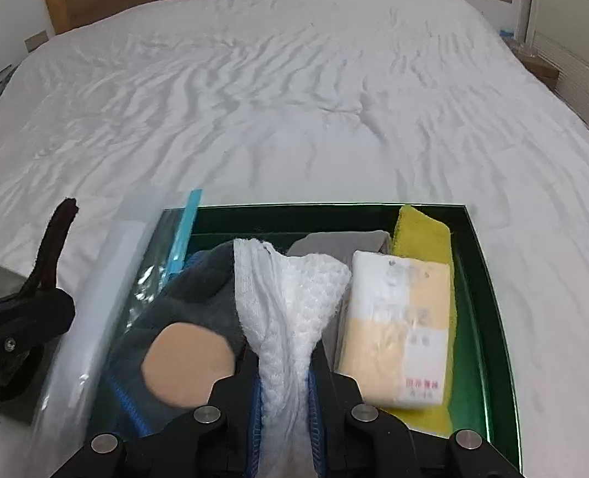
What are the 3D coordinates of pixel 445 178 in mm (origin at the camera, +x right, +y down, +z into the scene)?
(161, -67, 338)

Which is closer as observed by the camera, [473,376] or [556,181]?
[473,376]

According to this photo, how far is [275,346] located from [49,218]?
14.55 inches

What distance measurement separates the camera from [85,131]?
0.482m

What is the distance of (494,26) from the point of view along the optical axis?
3.851 ft

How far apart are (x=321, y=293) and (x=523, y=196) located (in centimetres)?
31.2

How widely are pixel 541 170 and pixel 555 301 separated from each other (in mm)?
204

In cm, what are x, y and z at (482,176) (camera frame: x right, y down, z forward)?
(21.0, -7.3, 33.9)

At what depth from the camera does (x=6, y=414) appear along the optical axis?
175mm

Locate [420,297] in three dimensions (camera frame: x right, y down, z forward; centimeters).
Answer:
(6.4, 2.8, 16.4)

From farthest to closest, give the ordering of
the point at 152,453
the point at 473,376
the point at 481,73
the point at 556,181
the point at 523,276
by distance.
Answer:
the point at 481,73 → the point at 556,181 → the point at 523,276 → the point at 473,376 → the point at 152,453

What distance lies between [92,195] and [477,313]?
412 mm

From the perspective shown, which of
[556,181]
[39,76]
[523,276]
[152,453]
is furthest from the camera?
[39,76]

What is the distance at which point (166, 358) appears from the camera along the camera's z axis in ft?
0.600

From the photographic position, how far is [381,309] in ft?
0.521

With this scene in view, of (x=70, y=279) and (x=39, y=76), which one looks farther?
(x=39, y=76)

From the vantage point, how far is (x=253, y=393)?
0.294 ft

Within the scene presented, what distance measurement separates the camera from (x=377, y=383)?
0.142 metres

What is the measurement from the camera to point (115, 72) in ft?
2.308

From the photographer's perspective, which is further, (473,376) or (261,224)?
(261,224)

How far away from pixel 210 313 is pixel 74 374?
104 millimetres

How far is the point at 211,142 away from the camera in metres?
0.407

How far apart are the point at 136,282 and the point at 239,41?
726 mm
